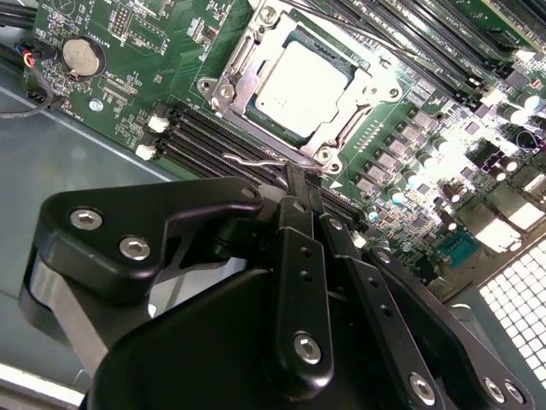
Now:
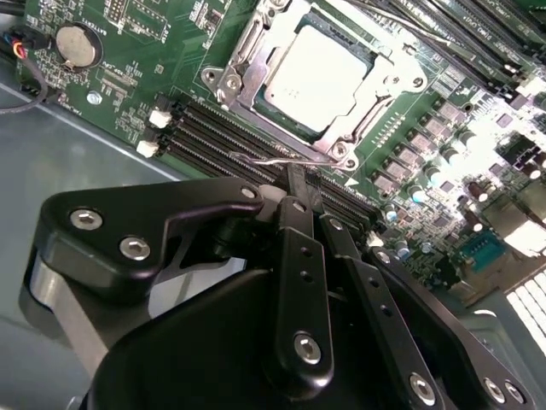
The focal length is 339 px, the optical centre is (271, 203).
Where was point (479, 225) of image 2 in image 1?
[454, 225]
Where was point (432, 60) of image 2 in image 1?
[406, 73]
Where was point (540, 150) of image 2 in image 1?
[504, 155]
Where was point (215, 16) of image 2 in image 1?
[210, 32]
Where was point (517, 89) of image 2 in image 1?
[481, 99]
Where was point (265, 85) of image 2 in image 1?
[256, 95]
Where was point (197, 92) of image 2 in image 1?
[193, 100]
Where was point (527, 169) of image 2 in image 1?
[494, 172]
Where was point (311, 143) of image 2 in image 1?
[298, 148]
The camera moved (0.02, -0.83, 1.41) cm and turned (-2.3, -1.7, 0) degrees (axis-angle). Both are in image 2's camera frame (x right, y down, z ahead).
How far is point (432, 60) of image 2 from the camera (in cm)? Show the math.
In image 1: (406, 73)
Lens distortion: small
Corrected for the turn = (406, 73) rotated by (2.3, 1.7, 0) degrees = (420, 55)
Disparity in x = 420 - 432 = -12 px
Pixels from centre = 420 - 271 = 149 px
Depth = (focal length * move right - pixels from centre * move ahead) / disparity = (339 * 0.02 - 149 * 1.41) / (-12) = (6.78 - 210.09) / (-12) = -203.31 / (-12) = 16.9 cm
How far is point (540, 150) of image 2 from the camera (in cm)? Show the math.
In image 1: (504, 155)
Lens distortion: small
Corrected for the turn = (504, 155) rotated by (2.3, 1.7, 0) degrees = (521, 140)
Disparity in x = 521 - 540 = -19 px
Pixels from centre = 521 - 271 = 250 px
Depth = (focal length * move right - pixels from centre * move ahead) / disparity = (339 * 0.02 - 250 * 1.41) / (-19) = (6.78 - 352.5) / (-19) = -345.72 / (-19) = 18.2 cm
